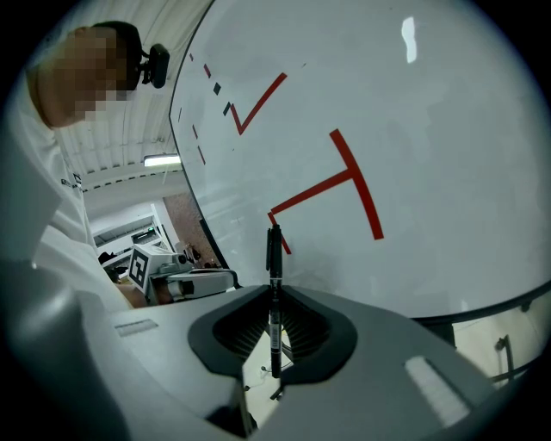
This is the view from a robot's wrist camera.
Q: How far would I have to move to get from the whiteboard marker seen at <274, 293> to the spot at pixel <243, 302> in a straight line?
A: It's about 4.1 cm.
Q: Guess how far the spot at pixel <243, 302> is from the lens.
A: Around 7.4 cm.
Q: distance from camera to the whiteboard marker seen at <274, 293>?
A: The camera is 10.8 cm from the whiteboard marker seen at <274, 293>.
